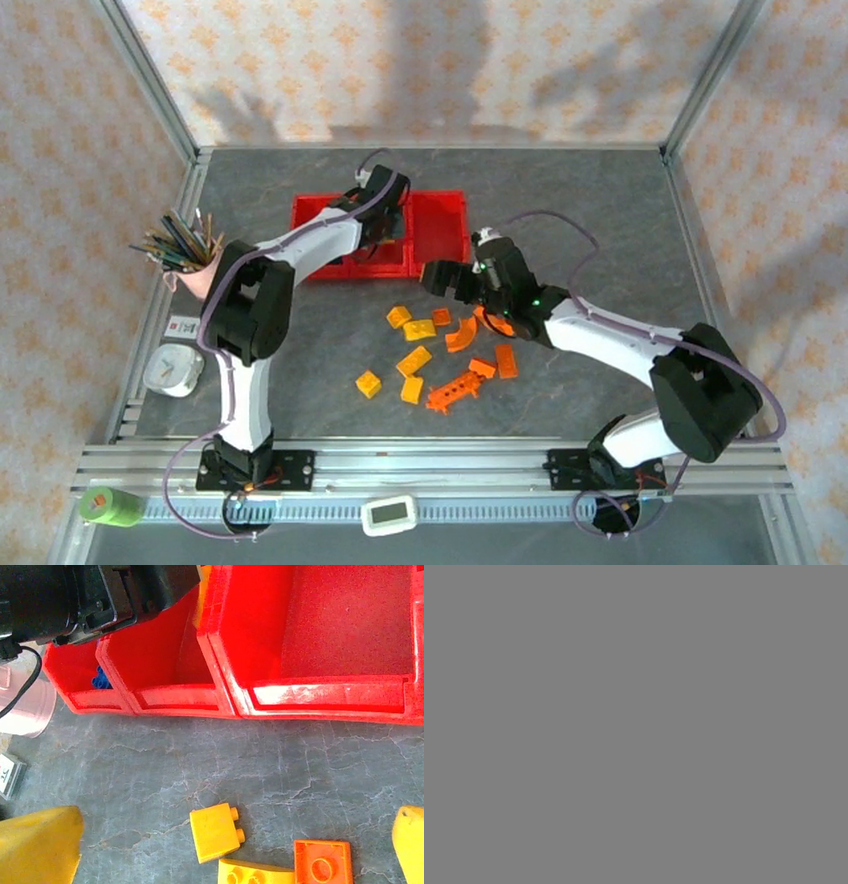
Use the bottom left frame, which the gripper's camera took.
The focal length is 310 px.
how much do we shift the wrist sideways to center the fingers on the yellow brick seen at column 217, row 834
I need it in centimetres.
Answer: Left by 1.5 centimetres
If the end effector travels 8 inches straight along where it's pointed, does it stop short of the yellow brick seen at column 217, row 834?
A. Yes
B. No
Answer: B
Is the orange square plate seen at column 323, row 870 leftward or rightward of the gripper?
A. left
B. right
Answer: B
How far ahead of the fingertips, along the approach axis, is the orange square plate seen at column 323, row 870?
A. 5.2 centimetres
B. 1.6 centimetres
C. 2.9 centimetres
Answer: A
